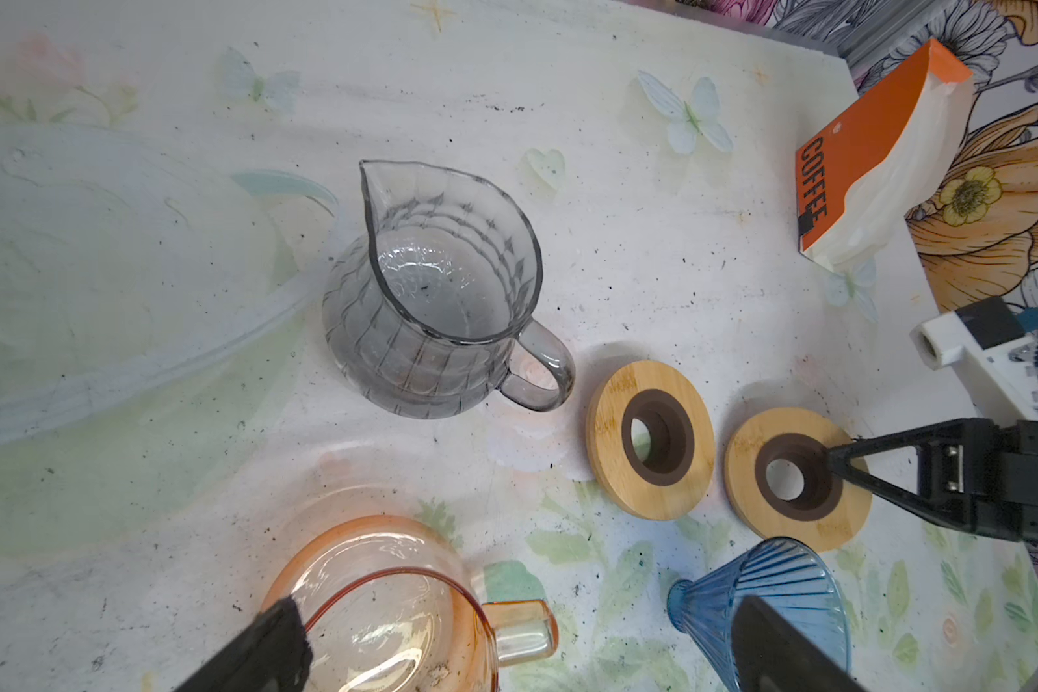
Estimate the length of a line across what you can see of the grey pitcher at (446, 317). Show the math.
Actual size ~ 11.8 cm
Opposite edges: (437, 166), (453, 414)
Size in the image = sqrt((453 - 437)**2 + (414 - 166)**2) = 249 px
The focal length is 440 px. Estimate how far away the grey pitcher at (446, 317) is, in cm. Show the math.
Distance = focal length * actual size / size in the image = 440 * 11.8 / 249 = 20.9 cm
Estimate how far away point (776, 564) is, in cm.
25.7
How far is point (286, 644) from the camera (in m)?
0.086
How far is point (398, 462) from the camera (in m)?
0.250
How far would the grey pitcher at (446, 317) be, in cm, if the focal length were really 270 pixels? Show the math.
Distance = focal length * actual size / size in the image = 270 * 11.8 / 249 = 12.8 cm
